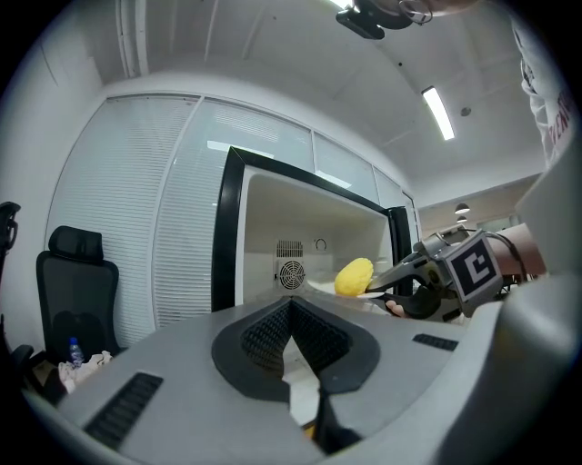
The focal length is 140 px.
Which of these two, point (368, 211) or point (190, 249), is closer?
point (368, 211)

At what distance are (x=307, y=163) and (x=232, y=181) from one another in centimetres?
113.5

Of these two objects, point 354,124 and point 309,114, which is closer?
point 309,114

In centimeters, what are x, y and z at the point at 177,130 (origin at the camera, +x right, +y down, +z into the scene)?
(-76.2, -68.1, 63.9)

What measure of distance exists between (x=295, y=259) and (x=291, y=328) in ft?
0.940

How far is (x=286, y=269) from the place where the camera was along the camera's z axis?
0.362m

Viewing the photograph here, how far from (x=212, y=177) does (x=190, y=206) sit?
218 mm

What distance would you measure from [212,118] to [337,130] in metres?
1.454

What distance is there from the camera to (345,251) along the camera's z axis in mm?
426

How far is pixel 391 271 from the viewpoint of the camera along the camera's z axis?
0.176 m

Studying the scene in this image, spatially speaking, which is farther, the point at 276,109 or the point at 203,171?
the point at 276,109

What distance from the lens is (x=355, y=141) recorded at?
163.1 cm

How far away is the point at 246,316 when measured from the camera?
7.3 cm

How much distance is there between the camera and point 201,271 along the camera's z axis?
0.631 meters

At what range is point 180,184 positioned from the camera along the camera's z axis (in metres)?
0.632

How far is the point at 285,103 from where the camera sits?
113.7cm

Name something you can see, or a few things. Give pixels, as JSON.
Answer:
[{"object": "corn", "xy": [353, 276]}]

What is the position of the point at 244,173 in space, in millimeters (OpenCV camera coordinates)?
(-50, -61, 136)
